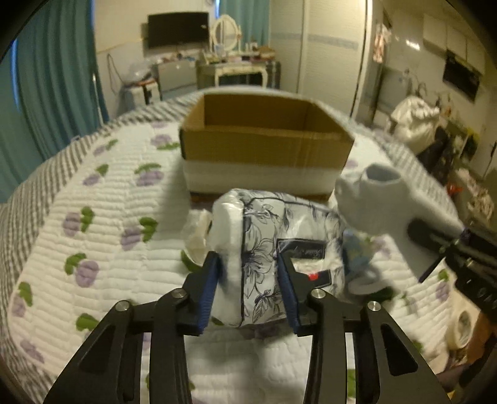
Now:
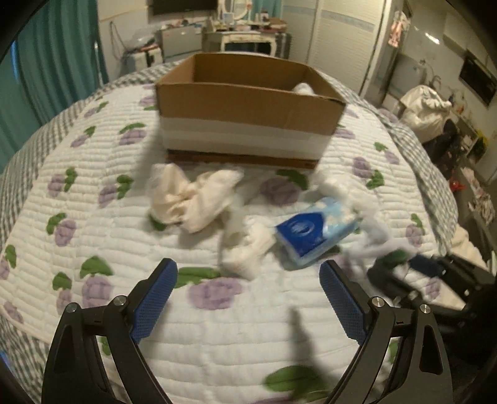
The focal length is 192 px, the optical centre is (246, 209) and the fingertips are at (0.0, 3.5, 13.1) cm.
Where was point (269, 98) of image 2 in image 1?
[284, 143]
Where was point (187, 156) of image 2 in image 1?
[211, 198]
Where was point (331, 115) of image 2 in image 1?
[342, 152]
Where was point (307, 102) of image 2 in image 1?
[320, 143]
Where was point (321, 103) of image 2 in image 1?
[332, 143]
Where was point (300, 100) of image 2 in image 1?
[314, 142]
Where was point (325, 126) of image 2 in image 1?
[336, 163]
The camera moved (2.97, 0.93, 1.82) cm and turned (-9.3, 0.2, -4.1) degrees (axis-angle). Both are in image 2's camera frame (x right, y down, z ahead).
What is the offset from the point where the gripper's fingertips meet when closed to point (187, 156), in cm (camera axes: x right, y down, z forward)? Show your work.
Same point in image 1: (211, 198)
Lens distortion: too large to triangulate
Depth ≈ 23.6 cm
Right of the camera ≈ -7.7 cm
Down from the camera ≈ -6.8 cm
From the fingertips = (right, down, depth) - fingertips = (-7.7, -6.8, 23.6) - (0.0, 3.5, 13.1) = (-7.7, -10.3, 10.5) cm
Between the fingers? no
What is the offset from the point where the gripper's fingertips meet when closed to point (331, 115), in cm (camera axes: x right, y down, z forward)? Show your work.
Same point in image 1: (342, 152)
Lens distortion: noticeable, but triangulation still works here
With the camera's turn undone = (342, 152) rotated by (9.3, -0.2, 4.1) degrees = (352, 124)
Parallax in x = 352 - 331 = 21 px
Pixels from centre = 352 - 246 = 106 px
Depth = (focal length · move right - pixels from centre · move ahead) / parallax = (192 · 2.97 - 106 · 1.82) / 21 = (570.24 - 192.92) / 21 = 377.32 / 21 = 18.0 cm
Right of the camera ≈ 9.4 cm
Down from the camera ≈ -10.4 cm
From the fingertips = (right, down, depth) - fingertips = (9.4, -10.4, 18.0) - (0.0, 3.5, 13.1) = (9.4, -13.9, 4.9) cm
Between the fingers? no
